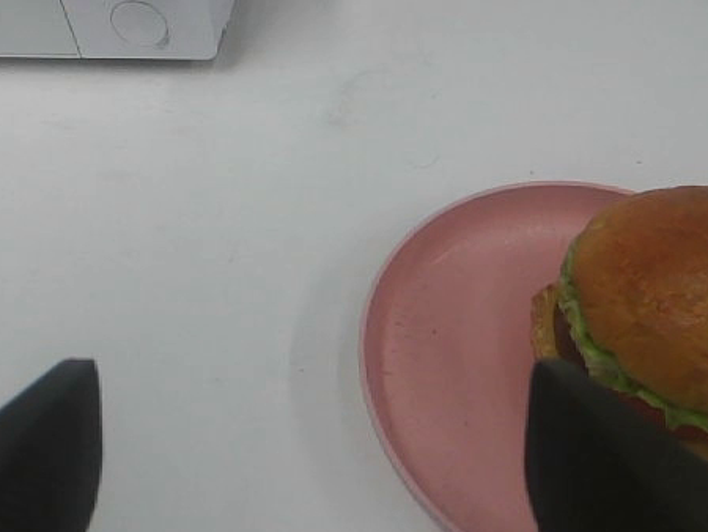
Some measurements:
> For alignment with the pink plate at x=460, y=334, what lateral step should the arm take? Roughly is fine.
About 3in right, I think.
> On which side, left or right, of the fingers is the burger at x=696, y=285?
Right, I think.
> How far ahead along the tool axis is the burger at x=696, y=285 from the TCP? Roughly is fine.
Around 6in to go.
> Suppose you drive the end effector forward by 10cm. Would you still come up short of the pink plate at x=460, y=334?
Yes.
